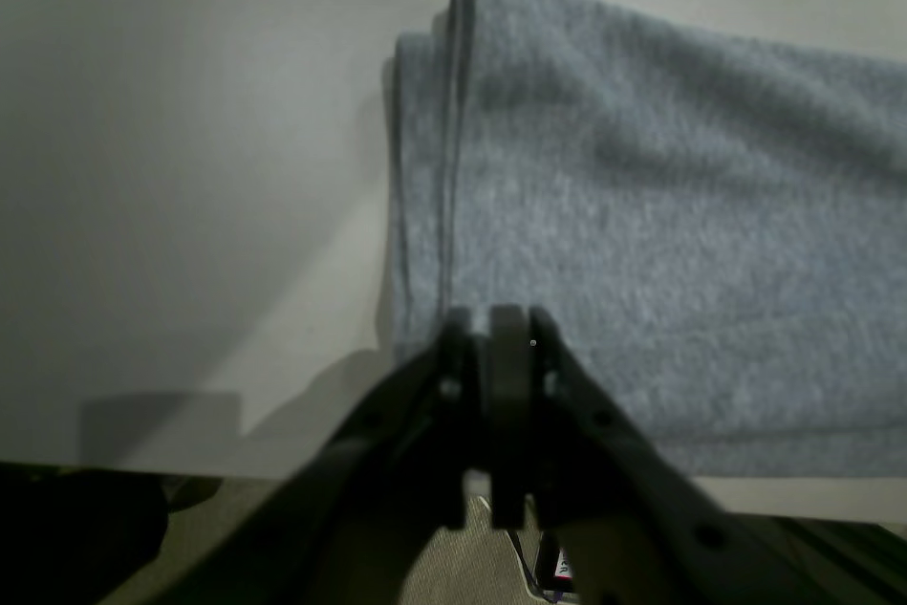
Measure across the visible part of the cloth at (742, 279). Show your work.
True size ≈ 14.8 cm
Opposite edges: (739, 475), (747, 39)
Size in the image = √((747 − 739)² + (475 − 39)²) = 436 px
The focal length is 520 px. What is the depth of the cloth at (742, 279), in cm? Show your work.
Depth = focal length × true size ÷ size in the image = 520 × 14.8 ÷ 436 = 17.7 cm
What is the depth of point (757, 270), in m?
0.178
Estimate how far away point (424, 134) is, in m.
0.160
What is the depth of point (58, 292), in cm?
16.3
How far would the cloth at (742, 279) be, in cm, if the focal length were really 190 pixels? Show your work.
Depth = focal length × true size ÷ size in the image = 190 × 14.8 ÷ 436 = 6.4 cm
